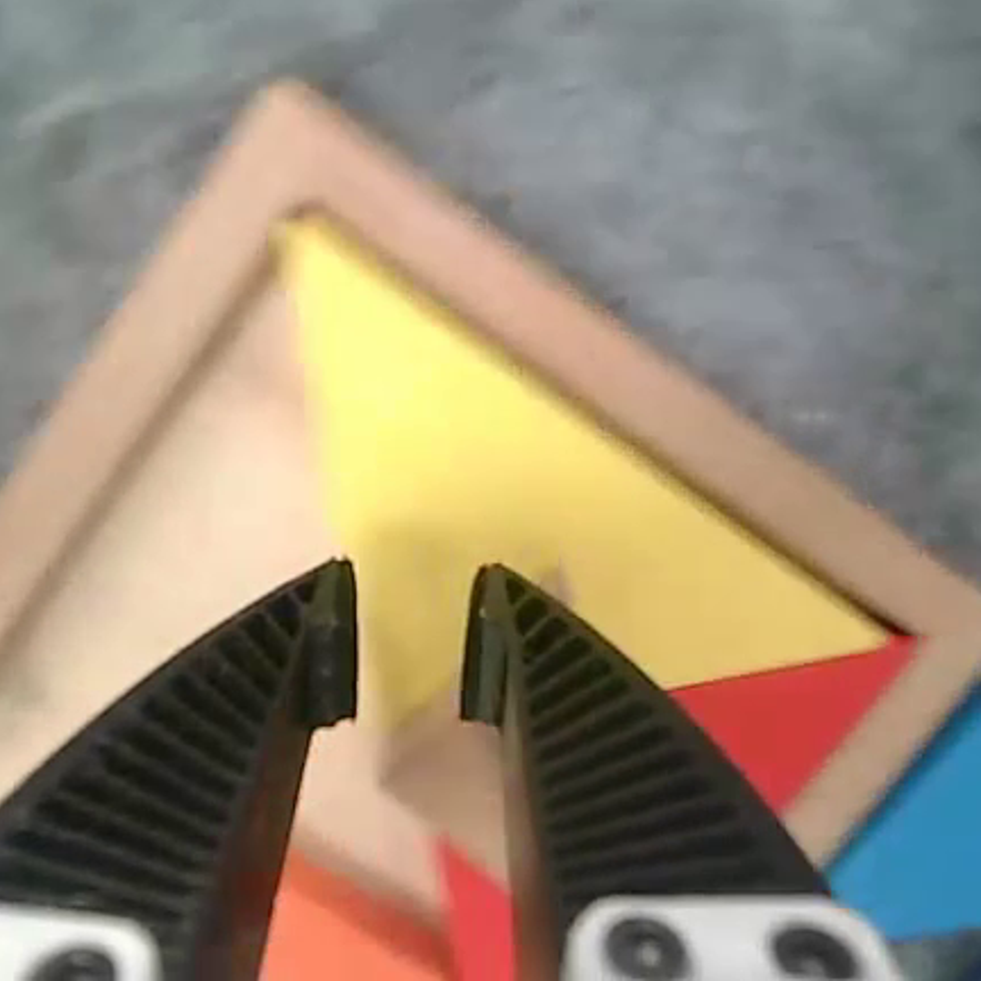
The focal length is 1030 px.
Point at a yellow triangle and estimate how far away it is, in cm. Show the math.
Location: (462, 468)
Edges: (386, 705), (592, 422)
Apparent span = √((592 − 386)² + (705 − 422)²) = 350 px
Real span ≈ 4.8 cm
Depth = focal length × real span / apparent span = 1030 × 4.8 / 350 = 14.1 cm
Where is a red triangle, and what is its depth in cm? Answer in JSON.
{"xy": [780, 720], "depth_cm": 14.3}
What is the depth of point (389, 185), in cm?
13.0
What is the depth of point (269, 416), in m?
0.139
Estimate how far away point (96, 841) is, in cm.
8.3
